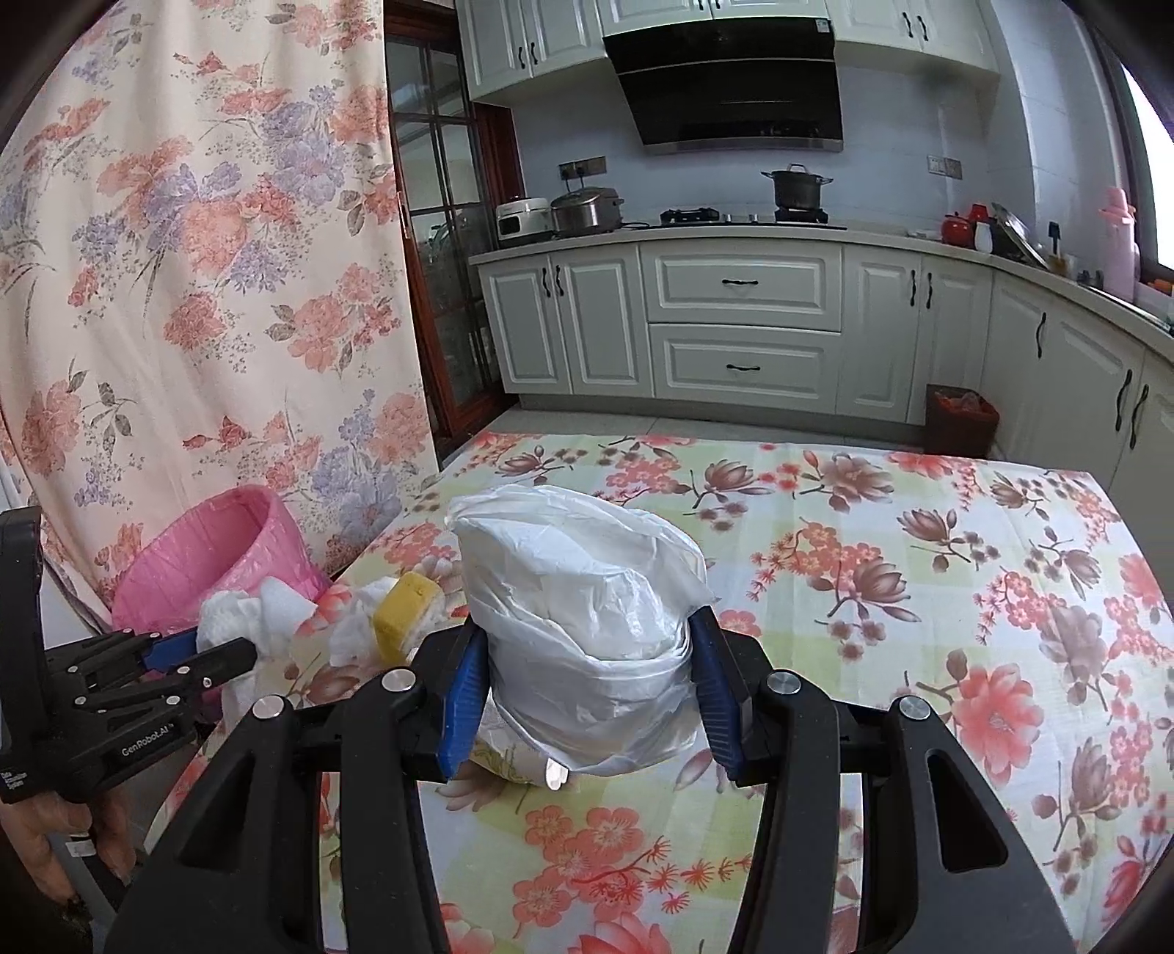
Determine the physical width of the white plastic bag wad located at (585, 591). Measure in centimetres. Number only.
5.0

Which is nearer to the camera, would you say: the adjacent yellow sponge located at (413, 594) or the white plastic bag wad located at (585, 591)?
white plastic bag wad

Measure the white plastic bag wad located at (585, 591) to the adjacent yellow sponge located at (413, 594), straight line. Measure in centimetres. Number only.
20.1

